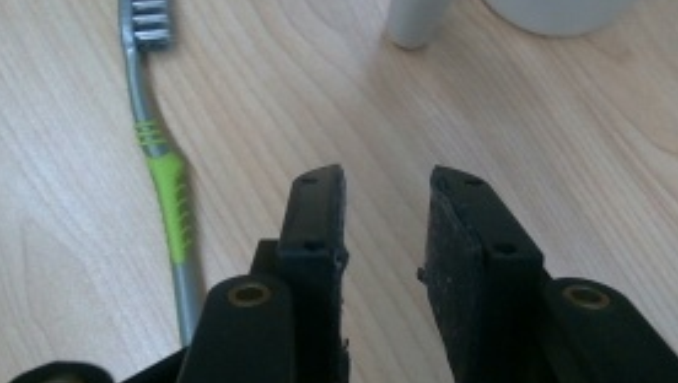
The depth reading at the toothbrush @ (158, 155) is 18 centimeters.
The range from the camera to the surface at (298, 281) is 8 centimeters.
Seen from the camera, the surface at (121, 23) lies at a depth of 18 centimeters.
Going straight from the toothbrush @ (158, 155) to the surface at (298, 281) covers 12 centimeters.
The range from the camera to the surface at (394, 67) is 20 centimeters.
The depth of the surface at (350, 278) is 19 centimeters.
